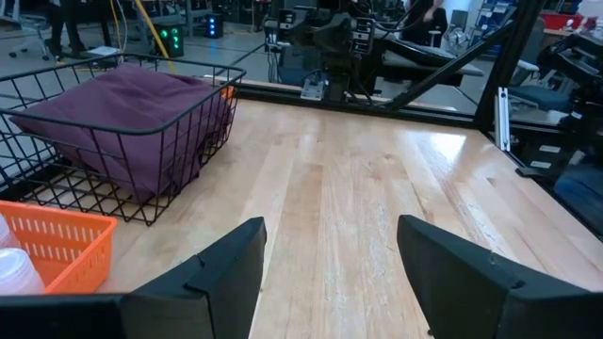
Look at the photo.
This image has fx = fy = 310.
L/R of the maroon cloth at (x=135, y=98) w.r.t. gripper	Left
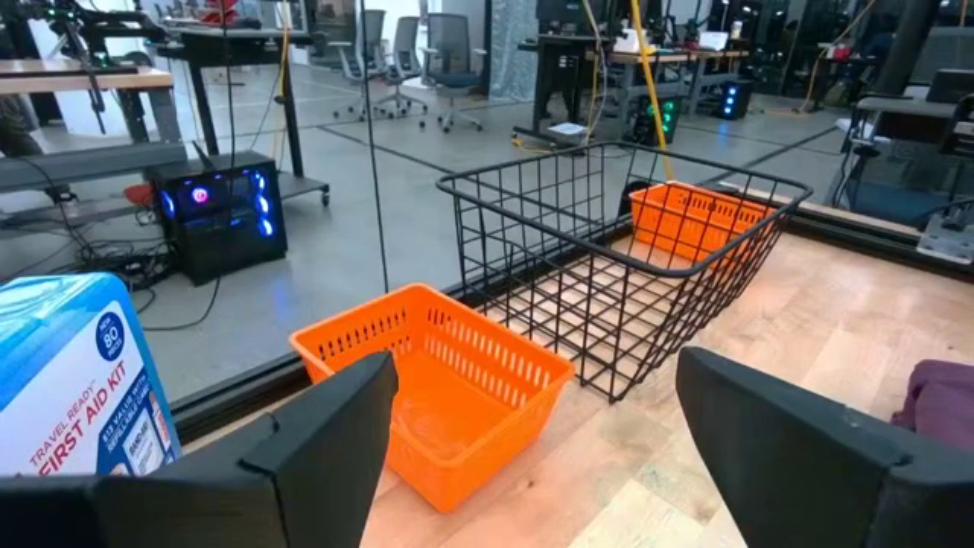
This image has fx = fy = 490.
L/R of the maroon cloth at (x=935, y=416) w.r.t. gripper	Right
